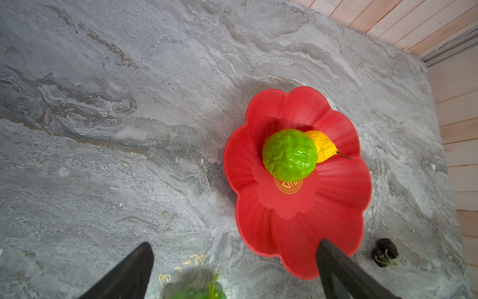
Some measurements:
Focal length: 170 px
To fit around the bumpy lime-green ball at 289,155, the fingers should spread 7.3 centimeters.
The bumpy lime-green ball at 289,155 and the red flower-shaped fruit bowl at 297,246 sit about 13.0 centimeters from each other.
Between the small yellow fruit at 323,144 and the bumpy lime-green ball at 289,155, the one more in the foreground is the bumpy lime-green ball.
